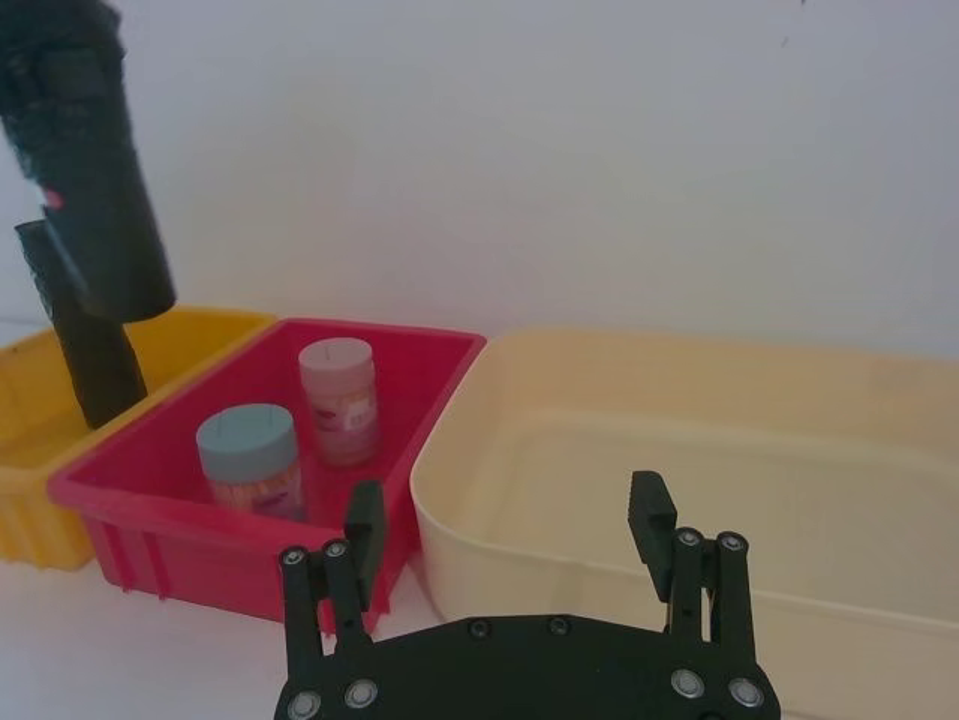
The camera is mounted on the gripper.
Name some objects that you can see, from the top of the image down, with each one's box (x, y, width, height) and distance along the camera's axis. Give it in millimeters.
1. yellow plastic bin: [0, 308, 274, 262]; 467 mm
2. red plastic bin: [49, 320, 436, 302]; 287 mm
3. beige plastic bin: [412, 330, 547, 390]; 424 mm
4. jar with pink lid: [298, 338, 81, 128]; 386 mm
5. jar with blue lid: [196, 404, 108, 115]; 300 mm

